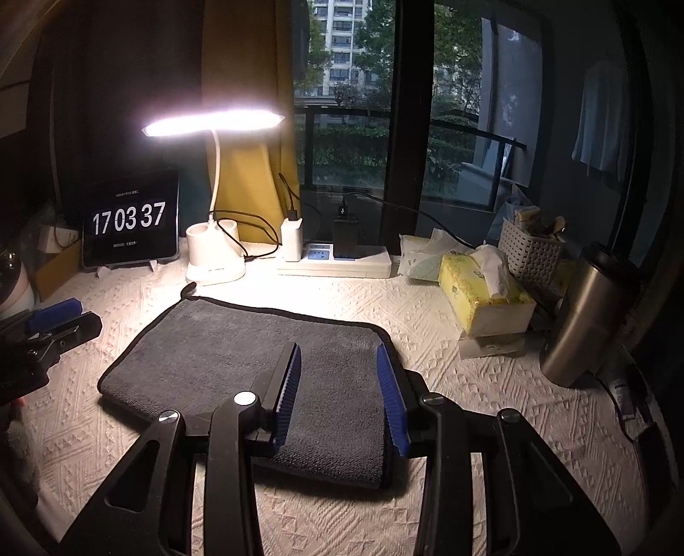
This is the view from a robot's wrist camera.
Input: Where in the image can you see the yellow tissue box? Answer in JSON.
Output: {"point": [483, 295]}
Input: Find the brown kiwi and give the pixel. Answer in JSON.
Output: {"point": null}
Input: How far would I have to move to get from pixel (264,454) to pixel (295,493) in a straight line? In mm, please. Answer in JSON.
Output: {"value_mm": 141}
